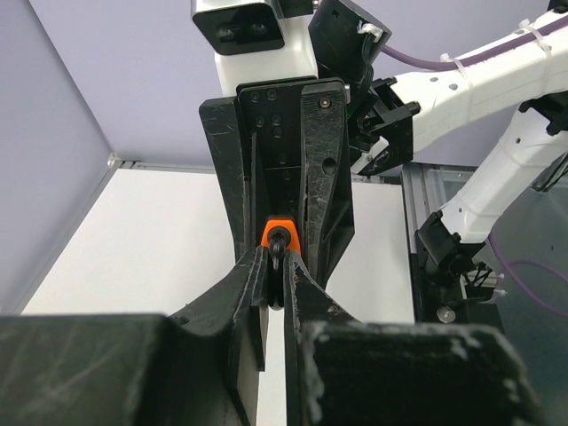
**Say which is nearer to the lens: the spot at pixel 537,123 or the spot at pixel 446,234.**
The spot at pixel 537,123

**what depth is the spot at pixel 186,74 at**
Roughly 71.4 centimeters

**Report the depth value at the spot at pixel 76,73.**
Roughly 74.2 centimeters

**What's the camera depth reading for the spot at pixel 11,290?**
Roughly 64.2 centimeters

